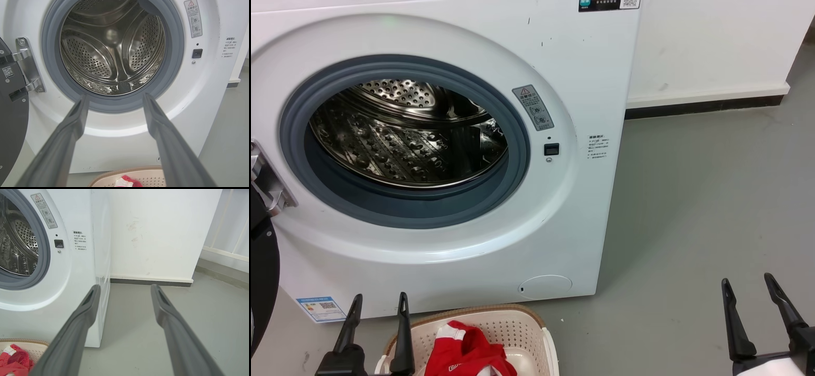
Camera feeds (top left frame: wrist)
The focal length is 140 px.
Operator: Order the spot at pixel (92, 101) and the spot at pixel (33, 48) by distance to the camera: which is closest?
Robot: The spot at pixel (33, 48), by the look of it.
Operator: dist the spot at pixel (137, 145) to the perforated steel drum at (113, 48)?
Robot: About 48 centimetres, straight-line.
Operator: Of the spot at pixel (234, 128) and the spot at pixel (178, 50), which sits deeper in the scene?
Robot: That would be the spot at pixel (234, 128).
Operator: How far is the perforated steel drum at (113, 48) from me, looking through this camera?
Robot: It's about 70 centimetres away.
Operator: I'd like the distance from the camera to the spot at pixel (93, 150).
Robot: I'd estimate 47 centimetres.
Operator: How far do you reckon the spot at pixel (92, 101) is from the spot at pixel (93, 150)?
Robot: Close to 19 centimetres.
